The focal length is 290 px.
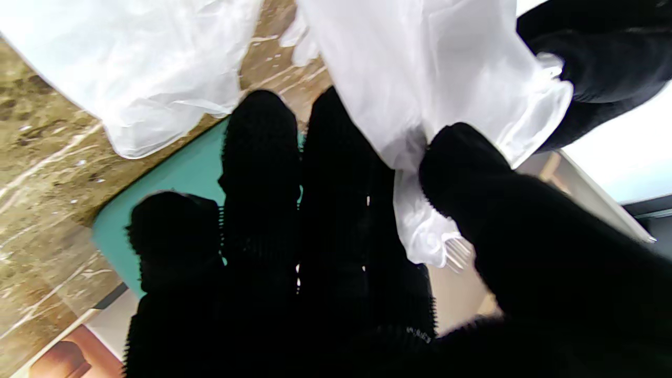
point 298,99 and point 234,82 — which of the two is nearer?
point 234,82

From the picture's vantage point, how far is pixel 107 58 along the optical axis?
150 mm

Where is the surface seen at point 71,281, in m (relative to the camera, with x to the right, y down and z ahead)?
(-0.292, 0.107, 0.324)

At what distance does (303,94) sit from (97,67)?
0.311 metres

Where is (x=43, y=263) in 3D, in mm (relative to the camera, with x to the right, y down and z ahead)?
(-250, 67, 250)

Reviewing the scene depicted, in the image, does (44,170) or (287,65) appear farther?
(287,65)

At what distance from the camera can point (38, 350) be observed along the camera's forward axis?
0.425 m

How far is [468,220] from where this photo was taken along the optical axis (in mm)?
69

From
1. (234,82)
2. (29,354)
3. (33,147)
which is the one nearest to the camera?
(33,147)

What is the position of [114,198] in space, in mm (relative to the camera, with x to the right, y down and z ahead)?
(-189, 10, 254)

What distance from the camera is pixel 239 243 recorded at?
0.273 ft

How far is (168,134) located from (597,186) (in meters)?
1.488

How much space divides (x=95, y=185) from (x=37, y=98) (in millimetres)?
103

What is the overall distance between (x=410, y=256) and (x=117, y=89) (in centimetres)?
18.8

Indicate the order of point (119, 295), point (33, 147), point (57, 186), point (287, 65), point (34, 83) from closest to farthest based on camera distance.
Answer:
point (34, 83) → point (33, 147) → point (57, 186) → point (287, 65) → point (119, 295)

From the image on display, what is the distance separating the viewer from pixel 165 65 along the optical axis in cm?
18.5

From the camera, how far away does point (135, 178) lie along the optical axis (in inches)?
10.29

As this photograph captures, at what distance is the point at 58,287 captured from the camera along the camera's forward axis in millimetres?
312

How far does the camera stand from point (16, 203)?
174mm

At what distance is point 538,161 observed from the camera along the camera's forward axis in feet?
3.419

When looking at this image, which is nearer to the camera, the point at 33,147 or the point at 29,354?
the point at 33,147

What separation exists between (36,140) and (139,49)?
0.244 feet

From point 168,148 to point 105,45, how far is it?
0.131m
